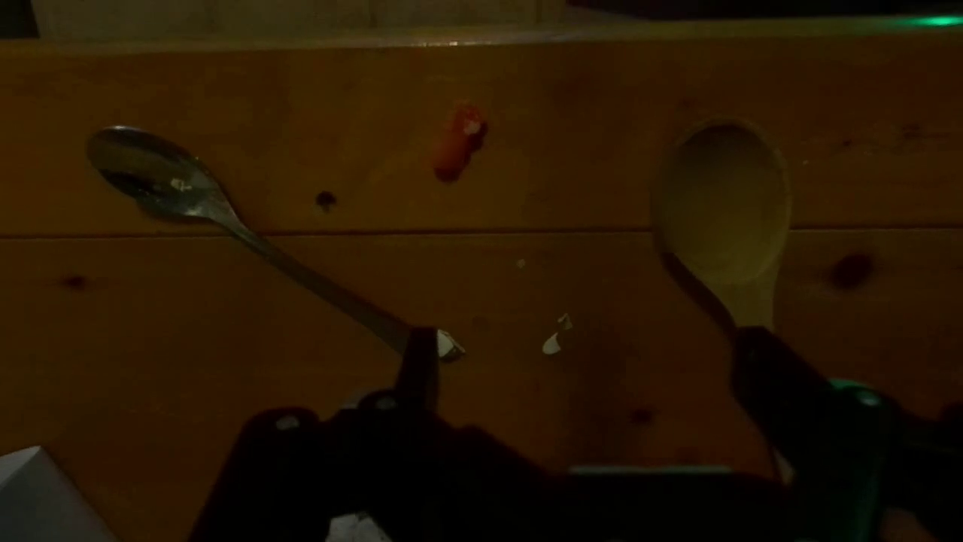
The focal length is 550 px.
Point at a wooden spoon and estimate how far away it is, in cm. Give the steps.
Pixel: (720, 198)
Edge pixels: (708, 289), (735, 123)
Apparent size = √((735 - 708)² + (289 - 123)²) = 168 px
Physical size ≈ 7.2 cm
Depth = focal length × physical size / apparent size = 550 × 7.2 / 168 = 23.6 cm
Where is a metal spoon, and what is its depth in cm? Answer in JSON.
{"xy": [152, 170], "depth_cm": 23.7}
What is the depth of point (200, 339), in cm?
28.8
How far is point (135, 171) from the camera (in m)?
0.23
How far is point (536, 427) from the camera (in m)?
0.30
